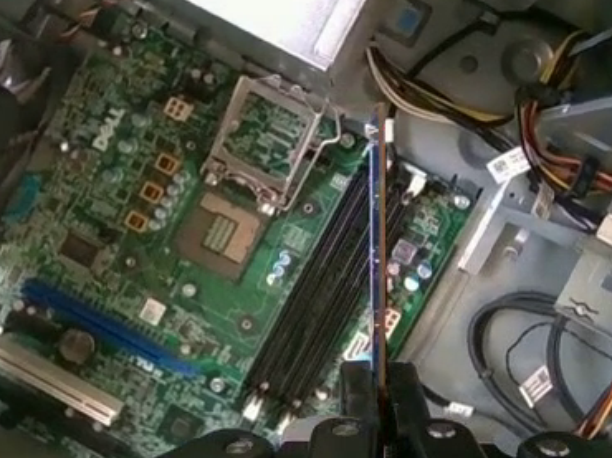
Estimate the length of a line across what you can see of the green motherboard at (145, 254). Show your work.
Real size: about 23.8 cm
Edge pixels: (54, 442), (236, 71)
Size in the image = sqrt((236 - 54)^2 + (442 - 71)^2) = 413 px
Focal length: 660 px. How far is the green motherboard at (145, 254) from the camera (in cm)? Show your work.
Distance from the camera = focal length * real size / size in the image = 660 * 23.8 / 413 = 38.0 cm
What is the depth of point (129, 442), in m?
0.374
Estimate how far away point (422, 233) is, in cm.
36.4
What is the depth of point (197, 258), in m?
0.366
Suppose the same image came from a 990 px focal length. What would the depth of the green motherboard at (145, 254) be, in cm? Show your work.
Distance from the camera = focal length * real size / size in the image = 990 * 23.8 / 413 = 57.1 cm
